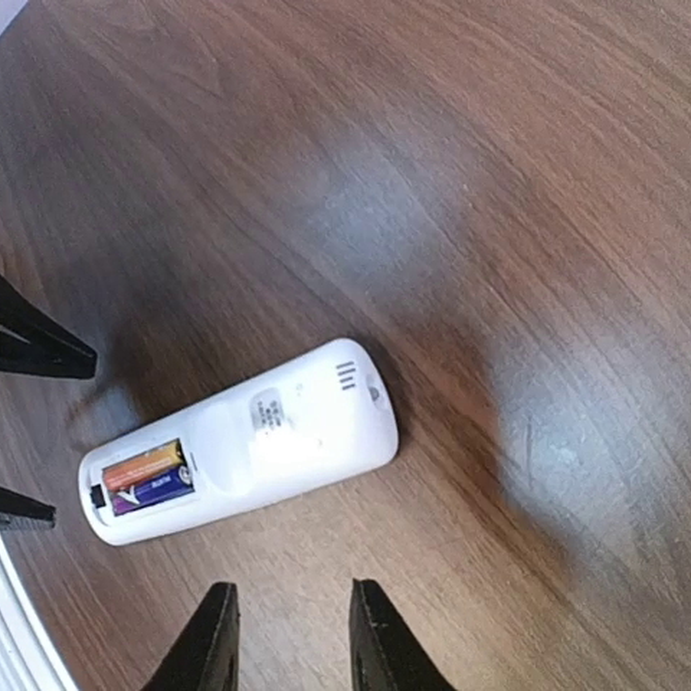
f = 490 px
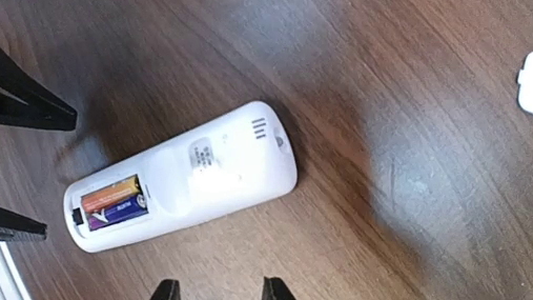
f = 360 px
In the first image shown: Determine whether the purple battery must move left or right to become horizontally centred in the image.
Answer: Right.
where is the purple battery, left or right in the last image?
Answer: Left.
